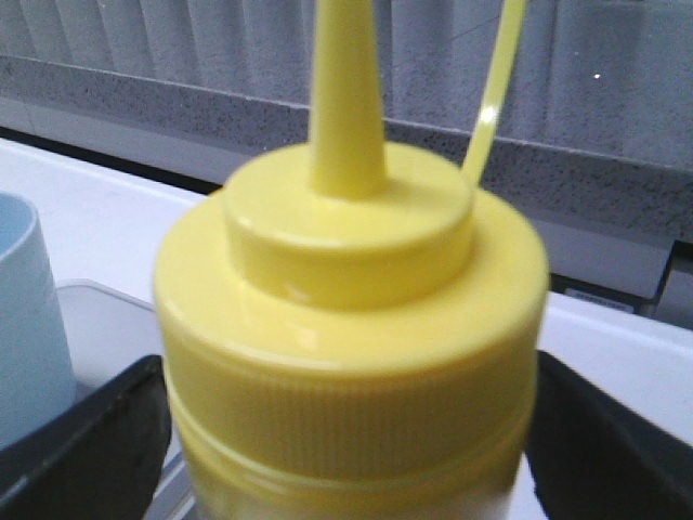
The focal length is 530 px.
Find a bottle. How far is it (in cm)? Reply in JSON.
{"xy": [350, 295], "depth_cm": 6.6}
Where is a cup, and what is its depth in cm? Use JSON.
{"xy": [37, 378], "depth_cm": 18.6}
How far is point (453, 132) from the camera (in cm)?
31.7
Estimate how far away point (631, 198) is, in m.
0.28
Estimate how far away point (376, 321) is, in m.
0.07
